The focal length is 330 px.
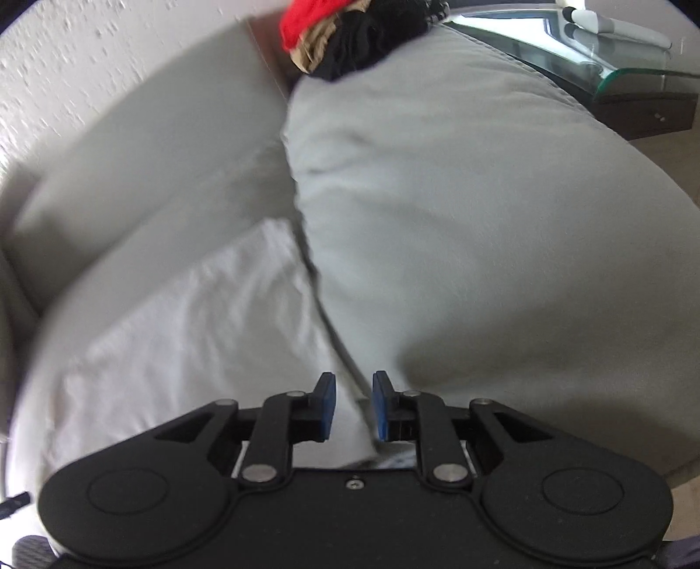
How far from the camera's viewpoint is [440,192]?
17.4 cm

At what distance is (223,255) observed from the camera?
30.4 cm

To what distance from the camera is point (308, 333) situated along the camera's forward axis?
21.0 centimetres

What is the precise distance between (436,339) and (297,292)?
0.387ft

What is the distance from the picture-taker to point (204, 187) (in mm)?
426

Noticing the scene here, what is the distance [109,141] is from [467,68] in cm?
61.7

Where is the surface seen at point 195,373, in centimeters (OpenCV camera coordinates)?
(-11.8, 4.9, 21.7)

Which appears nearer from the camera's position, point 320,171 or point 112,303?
point 320,171

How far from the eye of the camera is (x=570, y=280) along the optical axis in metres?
0.122

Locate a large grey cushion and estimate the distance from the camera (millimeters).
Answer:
[502,210], 148 millimeters

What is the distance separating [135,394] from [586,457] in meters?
0.301

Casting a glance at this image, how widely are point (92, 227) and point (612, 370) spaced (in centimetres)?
80.1

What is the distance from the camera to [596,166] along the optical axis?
0.124 metres

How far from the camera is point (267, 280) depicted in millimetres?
252

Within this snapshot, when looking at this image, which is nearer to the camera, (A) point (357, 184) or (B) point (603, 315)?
(B) point (603, 315)

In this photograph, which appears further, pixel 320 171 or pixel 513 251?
pixel 320 171

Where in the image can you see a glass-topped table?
(613,65)

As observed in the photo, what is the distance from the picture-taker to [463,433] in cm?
8.5

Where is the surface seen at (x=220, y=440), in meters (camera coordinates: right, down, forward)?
(-0.033, 0.033, 0.070)
